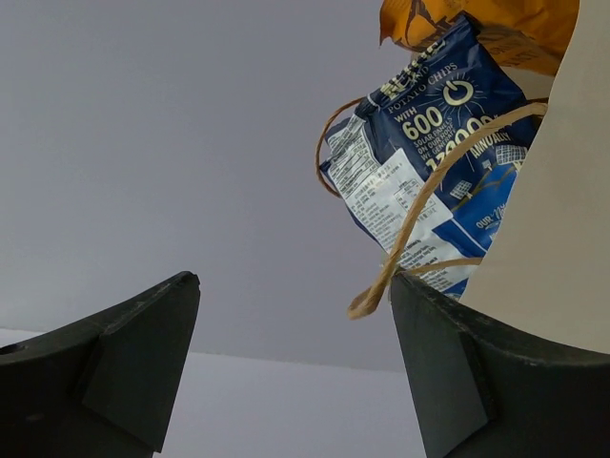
> Give the pixel coordinates of an orange bag.
496,23
> Where in the image can you see the blue chip bag?
429,154
